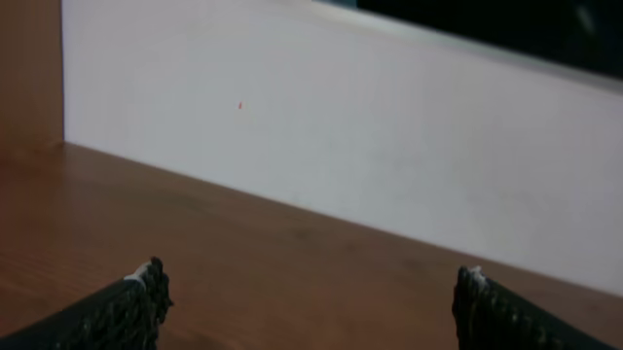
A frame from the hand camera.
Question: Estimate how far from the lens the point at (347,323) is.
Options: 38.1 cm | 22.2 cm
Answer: 38.1 cm

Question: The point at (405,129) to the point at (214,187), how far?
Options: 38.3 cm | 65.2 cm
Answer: 38.3 cm

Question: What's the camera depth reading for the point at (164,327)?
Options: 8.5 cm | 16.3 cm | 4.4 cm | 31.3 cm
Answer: 31.3 cm

